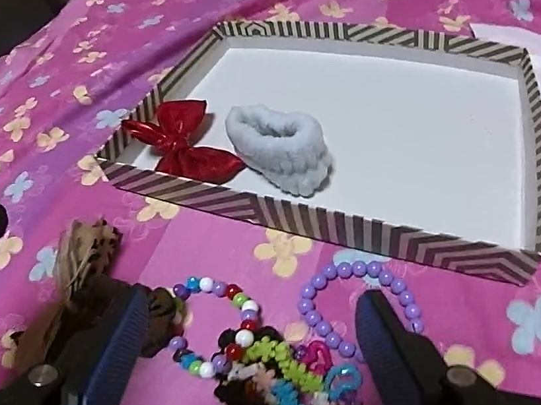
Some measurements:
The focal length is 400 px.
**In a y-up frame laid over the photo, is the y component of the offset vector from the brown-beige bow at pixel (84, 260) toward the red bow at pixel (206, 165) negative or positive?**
positive

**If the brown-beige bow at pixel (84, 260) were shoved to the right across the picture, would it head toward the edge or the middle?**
the middle

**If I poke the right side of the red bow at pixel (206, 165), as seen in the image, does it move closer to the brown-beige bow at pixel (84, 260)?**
yes

